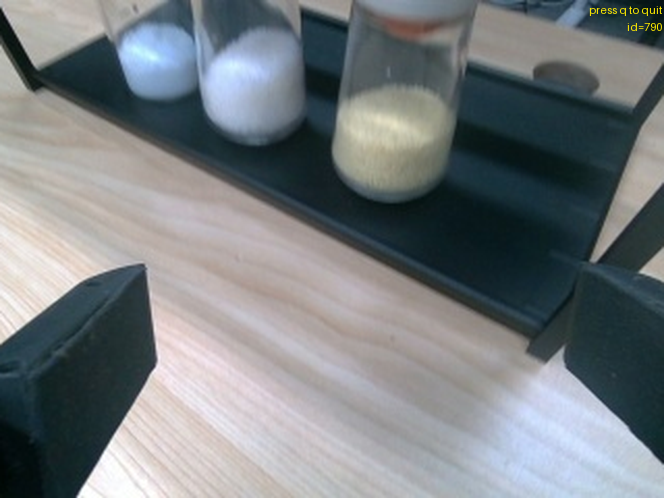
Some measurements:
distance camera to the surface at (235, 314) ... 21.8 cm.
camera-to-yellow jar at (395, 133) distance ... 21.7 cm.
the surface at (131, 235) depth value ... 24.7 cm.
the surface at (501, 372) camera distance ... 20.4 cm.
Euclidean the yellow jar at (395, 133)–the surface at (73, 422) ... 18.7 cm.
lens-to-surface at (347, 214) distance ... 25.0 cm.
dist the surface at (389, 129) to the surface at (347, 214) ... 5.4 cm.
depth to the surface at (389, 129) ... 21.7 cm.
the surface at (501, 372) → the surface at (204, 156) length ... 20.0 cm.
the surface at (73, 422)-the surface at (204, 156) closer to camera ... The surface at (73, 422).
